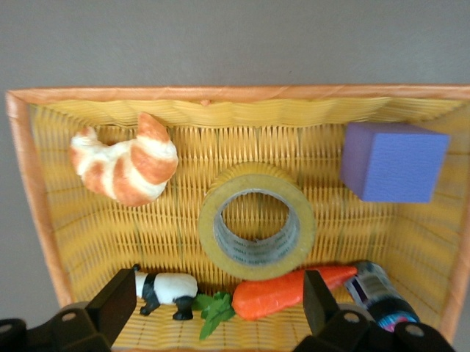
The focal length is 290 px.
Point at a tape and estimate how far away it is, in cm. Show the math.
Pixel: (263, 259)
Edges: (198, 221), (314, 221)
Apparent span = 314 − 198 = 116 px
Real span ≈ 11.0 cm
Distance from the camera = focal length × real span / apparent span = 290 × 11.0 / 116 = 27.5 cm
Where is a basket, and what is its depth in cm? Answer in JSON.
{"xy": [286, 127], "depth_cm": 29.3}
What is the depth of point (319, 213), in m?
0.318
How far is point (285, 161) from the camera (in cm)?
30.6
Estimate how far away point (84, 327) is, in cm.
9.8
